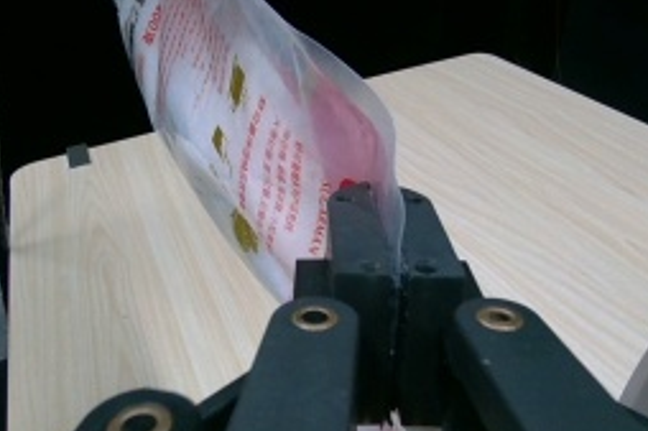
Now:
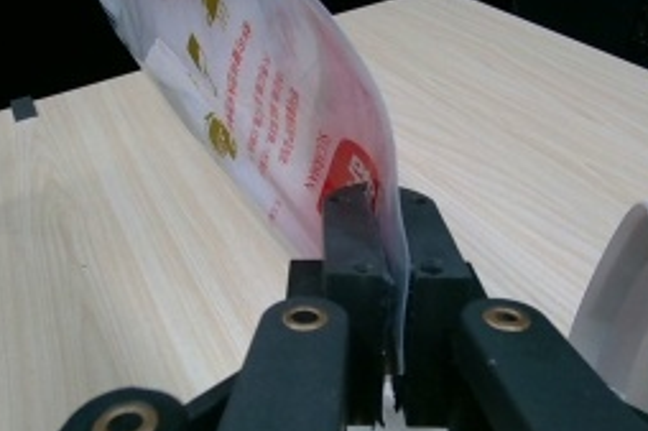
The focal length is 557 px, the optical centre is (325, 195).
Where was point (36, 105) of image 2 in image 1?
[90, 153]
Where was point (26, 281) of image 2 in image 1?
[70, 328]
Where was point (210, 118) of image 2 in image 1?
moved
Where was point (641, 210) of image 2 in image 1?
out of view
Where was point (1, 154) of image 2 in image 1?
[54, 199]
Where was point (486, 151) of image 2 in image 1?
[523, 222]
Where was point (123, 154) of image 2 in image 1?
[169, 206]
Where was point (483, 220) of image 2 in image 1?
[518, 294]
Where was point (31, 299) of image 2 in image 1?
[73, 346]
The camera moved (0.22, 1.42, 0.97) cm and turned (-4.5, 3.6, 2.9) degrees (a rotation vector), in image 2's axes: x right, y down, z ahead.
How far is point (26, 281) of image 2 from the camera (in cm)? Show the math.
Match in image 1: (70, 328)
Lens distortion: small
Corrected for the turn = (70, 328) rotated by (4.5, -3.6, -2.9) degrees = (37, 300)
Shift in y = 300 - 281 = 19 px
Pixels from centre = 300 - 195 = 105 px
Depth = (focal length × move down - pixels from centre × move ahead) / shift = (557 × 1.42 - 105 × 0.97) / 19 = (790.94 - 101.85) / 19 = 689.09 / 19 = 36.3 cm
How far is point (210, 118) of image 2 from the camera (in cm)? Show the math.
Match in image 1: it moved, so can't triangulate
Depth ≈ 16.6 cm
